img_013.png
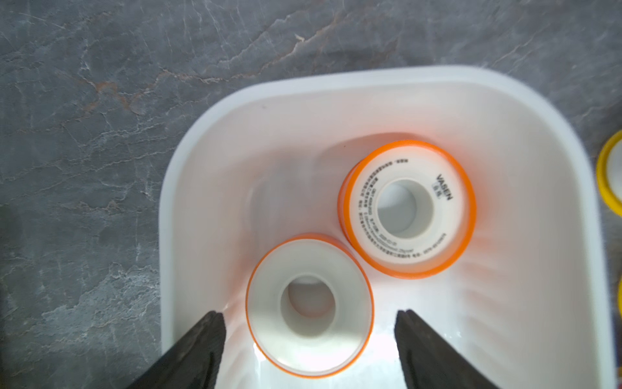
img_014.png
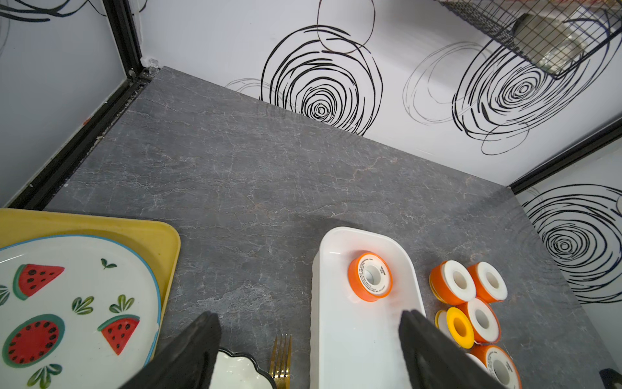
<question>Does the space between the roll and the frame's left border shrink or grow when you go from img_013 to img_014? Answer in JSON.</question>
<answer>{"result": "grow"}</answer>
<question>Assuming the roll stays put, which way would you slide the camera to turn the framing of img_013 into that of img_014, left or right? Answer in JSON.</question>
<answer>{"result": "left"}</answer>
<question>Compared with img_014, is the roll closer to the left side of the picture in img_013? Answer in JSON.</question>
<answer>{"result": "yes"}</answer>
